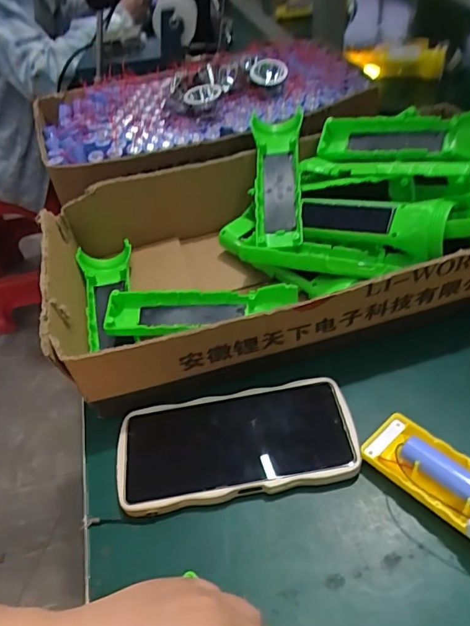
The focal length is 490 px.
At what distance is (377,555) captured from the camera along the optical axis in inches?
11.48

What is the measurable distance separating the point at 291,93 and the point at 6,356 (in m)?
1.250

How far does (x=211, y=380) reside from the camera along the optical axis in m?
0.383

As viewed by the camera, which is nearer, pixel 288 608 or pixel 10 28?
pixel 288 608

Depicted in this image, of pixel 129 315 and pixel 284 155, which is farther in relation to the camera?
pixel 284 155

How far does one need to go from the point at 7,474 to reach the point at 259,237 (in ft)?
3.570

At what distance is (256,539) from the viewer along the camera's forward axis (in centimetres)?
30.8

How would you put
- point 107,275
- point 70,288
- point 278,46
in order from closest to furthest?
point 70,288, point 107,275, point 278,46

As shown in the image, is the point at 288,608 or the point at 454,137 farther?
the point at 454,137

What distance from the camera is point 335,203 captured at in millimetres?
456

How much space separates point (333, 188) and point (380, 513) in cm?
29.2

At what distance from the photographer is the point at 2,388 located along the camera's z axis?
55.47 inches

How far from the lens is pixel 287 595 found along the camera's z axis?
28.2cm

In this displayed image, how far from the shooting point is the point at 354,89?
59.2 cm

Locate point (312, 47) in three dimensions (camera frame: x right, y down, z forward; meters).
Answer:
(0.109, -0.371, 0.690)

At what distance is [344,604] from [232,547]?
0.075 meters

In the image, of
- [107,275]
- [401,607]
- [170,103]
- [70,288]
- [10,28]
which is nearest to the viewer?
[401,607]

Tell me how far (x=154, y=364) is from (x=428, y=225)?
24.7 cm

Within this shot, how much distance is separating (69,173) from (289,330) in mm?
346

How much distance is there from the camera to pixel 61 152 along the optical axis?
0.572 meters

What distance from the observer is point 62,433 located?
1.295 metres

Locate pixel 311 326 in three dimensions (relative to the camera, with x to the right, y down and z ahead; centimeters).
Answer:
(5.8, 1.0, 36.7)

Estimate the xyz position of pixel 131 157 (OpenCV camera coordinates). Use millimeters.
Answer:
(-116, -174, 551)
